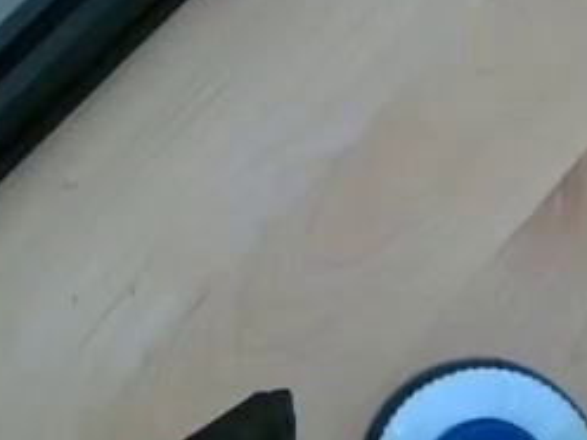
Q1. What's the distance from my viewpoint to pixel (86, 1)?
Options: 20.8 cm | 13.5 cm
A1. 20.8 cm

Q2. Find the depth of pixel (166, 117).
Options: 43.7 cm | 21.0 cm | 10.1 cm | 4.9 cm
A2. 21.0 cm

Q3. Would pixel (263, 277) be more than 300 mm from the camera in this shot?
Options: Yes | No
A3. No

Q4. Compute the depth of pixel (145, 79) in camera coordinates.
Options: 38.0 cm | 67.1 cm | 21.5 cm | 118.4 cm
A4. 21.5 cm

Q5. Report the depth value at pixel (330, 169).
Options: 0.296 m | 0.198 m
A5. 0.198 m

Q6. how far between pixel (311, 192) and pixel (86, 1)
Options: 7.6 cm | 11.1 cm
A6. 7.6 cm

